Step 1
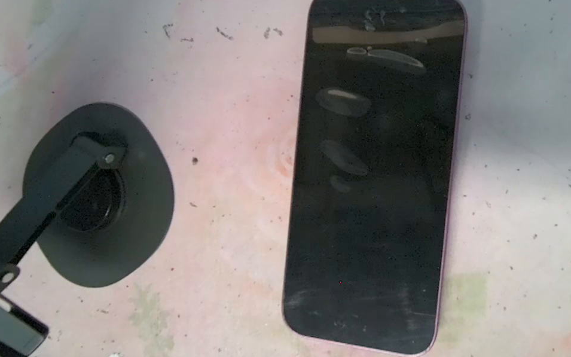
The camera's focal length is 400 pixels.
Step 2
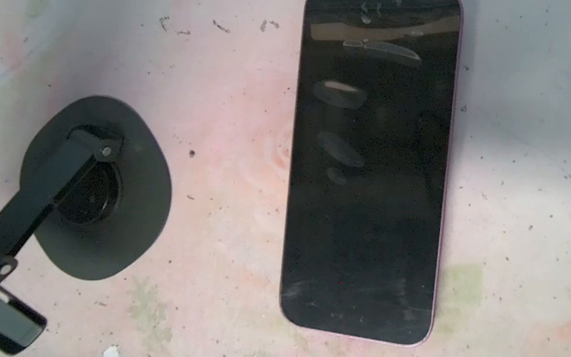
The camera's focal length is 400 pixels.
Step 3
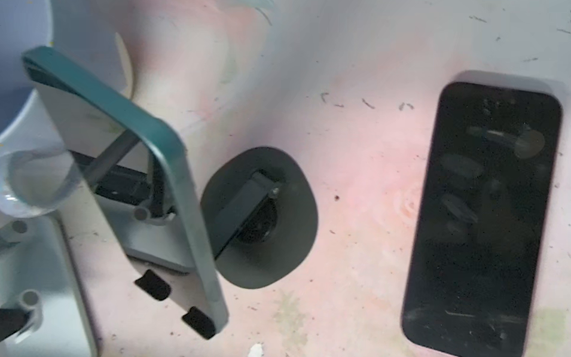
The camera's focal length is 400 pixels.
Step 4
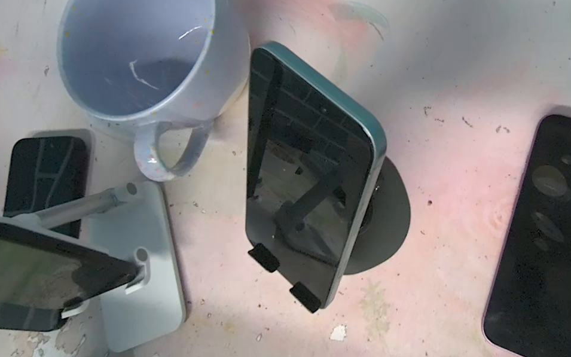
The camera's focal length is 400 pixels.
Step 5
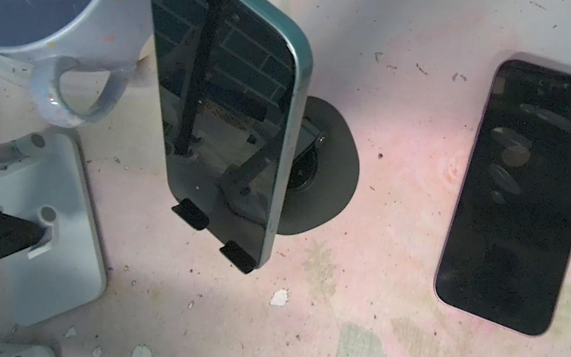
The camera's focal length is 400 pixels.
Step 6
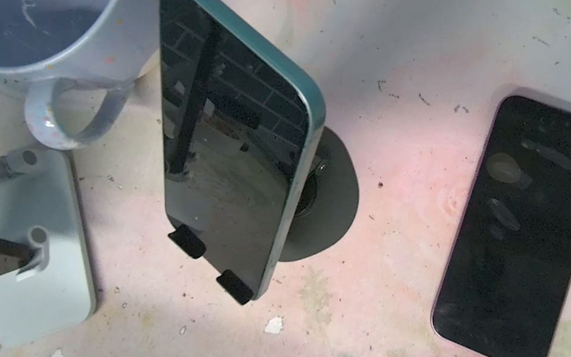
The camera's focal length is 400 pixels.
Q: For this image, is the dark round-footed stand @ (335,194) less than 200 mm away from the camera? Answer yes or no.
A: No
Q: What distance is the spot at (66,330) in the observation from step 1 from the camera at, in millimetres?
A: Approx. 252 mm
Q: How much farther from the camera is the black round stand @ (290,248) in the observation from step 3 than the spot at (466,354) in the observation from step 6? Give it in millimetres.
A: 45 mm
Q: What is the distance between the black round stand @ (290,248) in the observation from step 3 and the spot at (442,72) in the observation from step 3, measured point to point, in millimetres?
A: Approx. 143 mm
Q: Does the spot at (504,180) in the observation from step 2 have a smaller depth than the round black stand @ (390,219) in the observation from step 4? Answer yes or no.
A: Yes
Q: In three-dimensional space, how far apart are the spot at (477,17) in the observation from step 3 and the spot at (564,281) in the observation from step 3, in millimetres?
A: Approx. 155 mm
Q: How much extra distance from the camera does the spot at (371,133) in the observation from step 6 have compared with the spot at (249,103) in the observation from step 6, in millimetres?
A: Approx. 109 mm
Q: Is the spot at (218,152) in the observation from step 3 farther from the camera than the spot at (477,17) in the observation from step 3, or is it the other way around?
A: The spot at (218,152) in the observation from step 3
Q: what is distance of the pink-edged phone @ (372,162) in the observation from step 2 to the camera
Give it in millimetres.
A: Approx. 174 mm
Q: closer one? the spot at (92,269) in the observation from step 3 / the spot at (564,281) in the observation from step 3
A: The spot at (564,281) in the observation from step 3
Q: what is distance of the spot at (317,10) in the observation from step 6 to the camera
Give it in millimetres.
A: Approx. 282 mm
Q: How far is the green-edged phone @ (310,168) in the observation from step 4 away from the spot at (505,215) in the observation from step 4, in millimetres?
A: Approx. 145 mm
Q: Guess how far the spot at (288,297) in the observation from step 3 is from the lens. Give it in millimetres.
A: Approx. 272 mm
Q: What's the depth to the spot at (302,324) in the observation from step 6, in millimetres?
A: Approx. 266 mm
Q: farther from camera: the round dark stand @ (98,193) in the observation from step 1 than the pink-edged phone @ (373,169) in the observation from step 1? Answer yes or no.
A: Yes
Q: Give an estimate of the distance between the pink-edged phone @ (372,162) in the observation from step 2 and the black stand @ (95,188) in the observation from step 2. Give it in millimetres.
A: Approx. 139 mm
